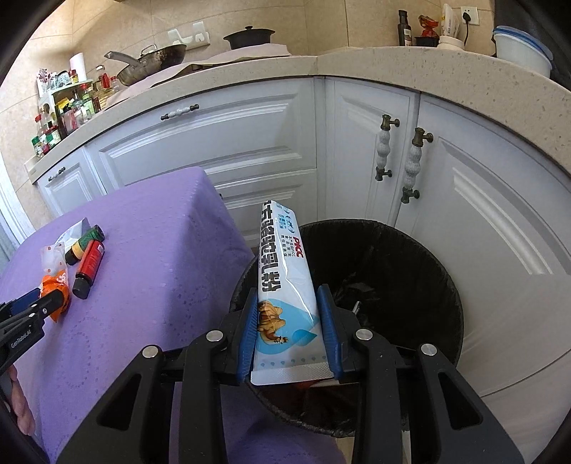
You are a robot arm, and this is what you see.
Q: Give me the range from the camera to the spot at pixel (133,147).
A: roughly 20.2 inches
Q: how far is it the spot at pixel (133,147) to the spot at pixel (280,120)
A: roughly 18.5 inches
Q: How far into the scene is the spot at pixel (376,242), counting from the camera?
A: roughly 11.8 inches
Q: Please estimate how far the spot at pixel (354,259) lies from the spot at pixel (376,242).
A: roughly 1.8 inches
Q: So which is further, the spot at pixel (267,227) or the spot at pixel (345,286)?
A: the spot at pixel (345,286)
